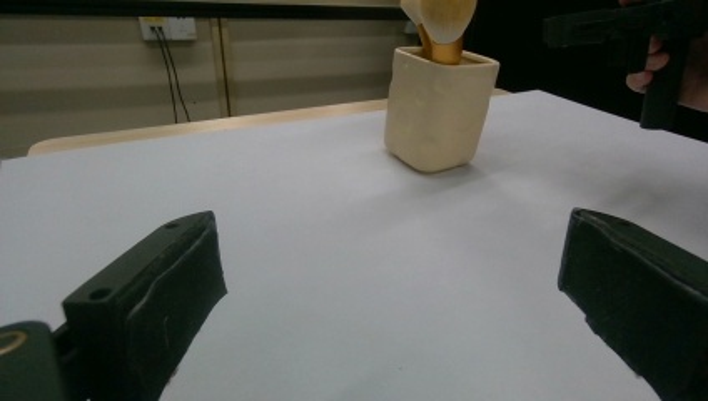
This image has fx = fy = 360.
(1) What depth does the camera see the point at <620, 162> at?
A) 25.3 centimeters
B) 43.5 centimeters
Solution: B
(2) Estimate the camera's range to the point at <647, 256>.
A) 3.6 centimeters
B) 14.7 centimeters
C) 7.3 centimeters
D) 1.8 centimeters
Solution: C
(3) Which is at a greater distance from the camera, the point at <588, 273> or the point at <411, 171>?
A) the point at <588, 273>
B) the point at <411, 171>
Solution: B
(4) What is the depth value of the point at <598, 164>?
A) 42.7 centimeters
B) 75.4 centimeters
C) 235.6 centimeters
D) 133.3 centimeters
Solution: A
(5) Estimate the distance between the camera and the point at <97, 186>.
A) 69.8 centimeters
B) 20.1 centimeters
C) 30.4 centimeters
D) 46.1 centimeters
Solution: C
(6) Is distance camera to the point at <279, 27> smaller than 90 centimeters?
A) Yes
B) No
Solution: B
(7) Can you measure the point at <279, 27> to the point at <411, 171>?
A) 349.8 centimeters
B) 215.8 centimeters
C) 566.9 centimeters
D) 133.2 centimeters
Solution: D
